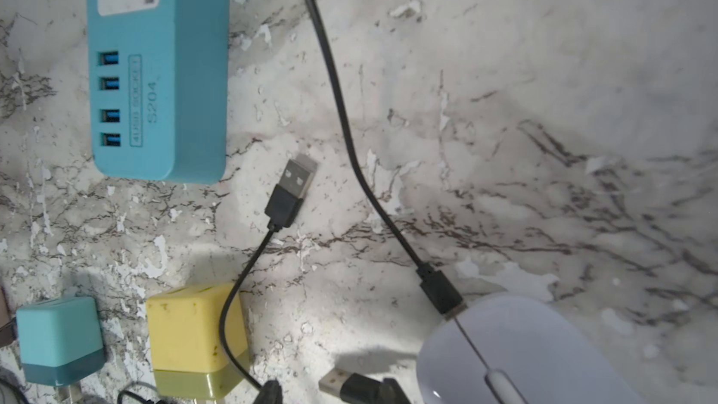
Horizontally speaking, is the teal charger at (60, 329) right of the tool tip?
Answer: no
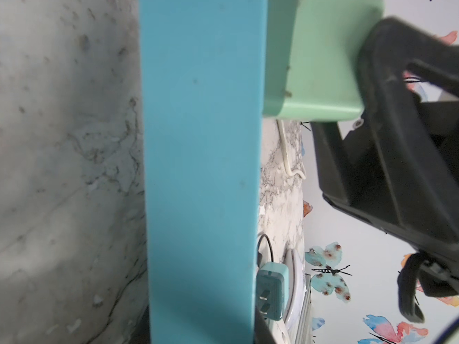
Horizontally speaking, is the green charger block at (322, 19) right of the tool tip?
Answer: yes
